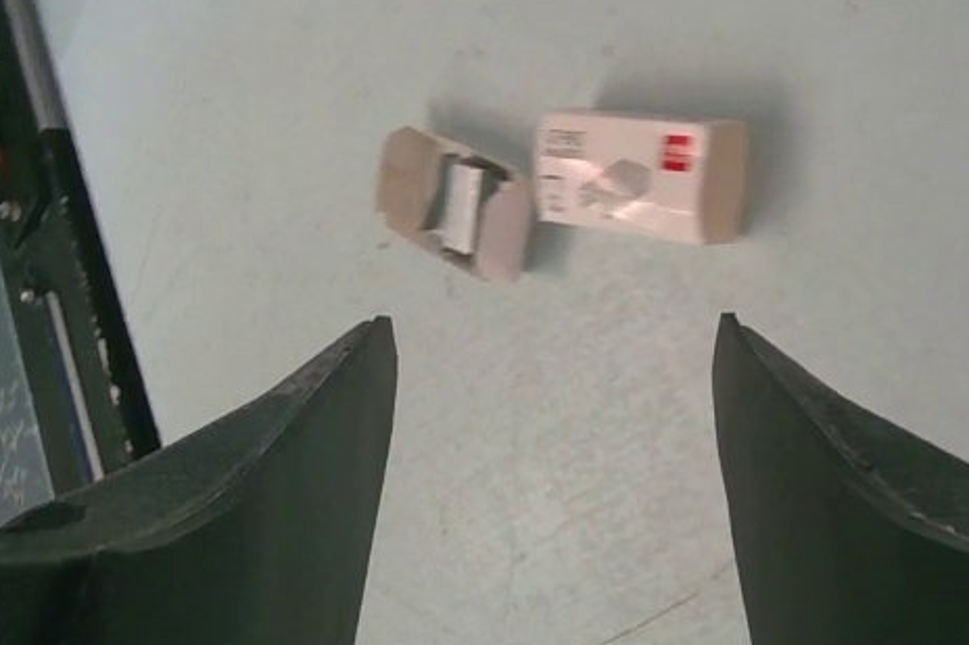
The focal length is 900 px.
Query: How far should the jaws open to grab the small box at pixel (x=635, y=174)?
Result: The real-world width of the small box at pixel (x=635, y=174) is close to 2.8 cm.
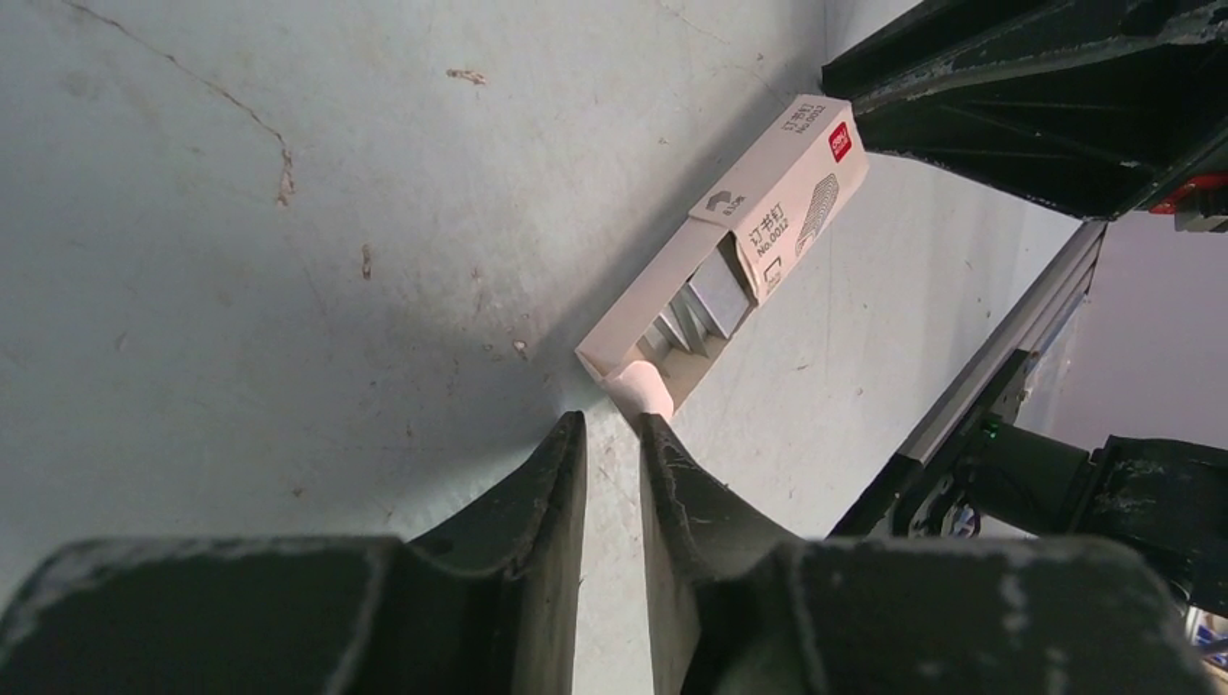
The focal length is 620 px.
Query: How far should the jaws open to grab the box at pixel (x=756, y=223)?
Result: The real-world width of the box at pixel (x=756, y=223) is close to 3.0 cm.
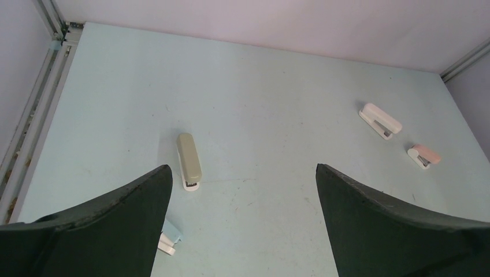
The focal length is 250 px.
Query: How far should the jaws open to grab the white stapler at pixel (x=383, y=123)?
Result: The real-world width of the white stapler at pixel (x=383, y=123) is close to 4.9 cm.
